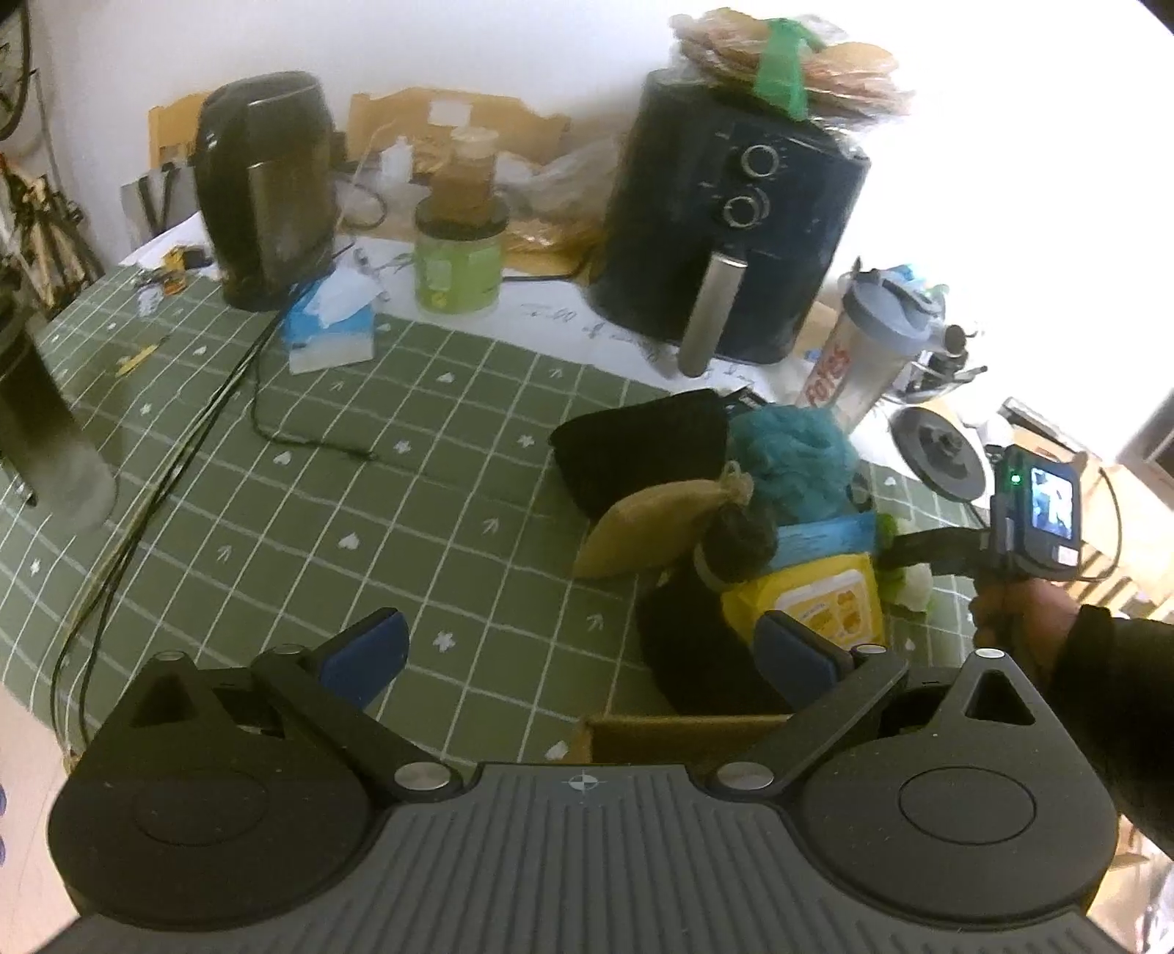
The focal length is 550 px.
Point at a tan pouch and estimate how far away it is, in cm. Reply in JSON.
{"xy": [650, 528], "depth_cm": 33.9}
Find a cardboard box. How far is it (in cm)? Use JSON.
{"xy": [698, 743], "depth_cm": 18.7}
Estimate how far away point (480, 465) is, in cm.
42.9
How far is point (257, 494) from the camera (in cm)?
37.2
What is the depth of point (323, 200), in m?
0.487
